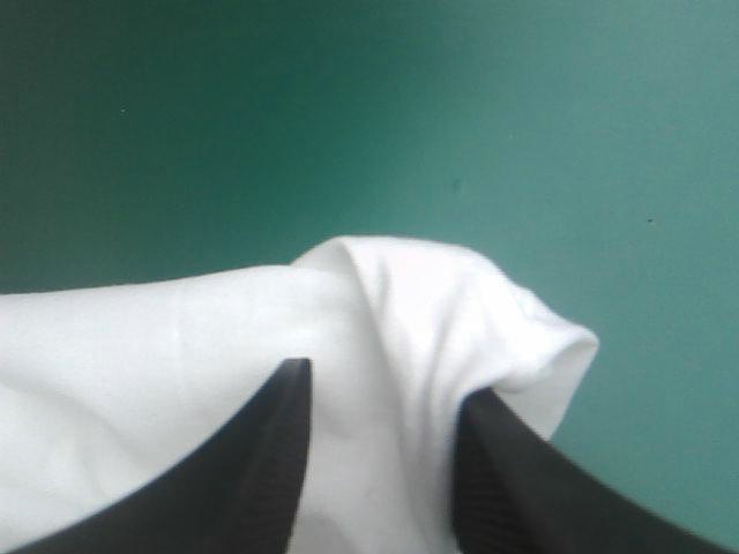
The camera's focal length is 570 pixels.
Which one is more distant from the lens: the spot at pixel (238, 192) or the spot at pixel (702, 286)? Use a full sentence. -> Checking the spot at pixel (238, 192) against the spot at pixel (702, 286), the farther from the camera turns out to be the spot at pixel (238, 192).
what is distance of the spot at pixel (589, 202) to the camera
Use a full sentence. -> The z-distance from the camera to the spot at pixel (589, 202) is 21.4 centimeters.
How far into the scene is the spot at pixel (355, 203), counting from the camera? Use a full sentence. -> The camera is separated from the spot at pixel (355, 203) by 22.7 centimeters.
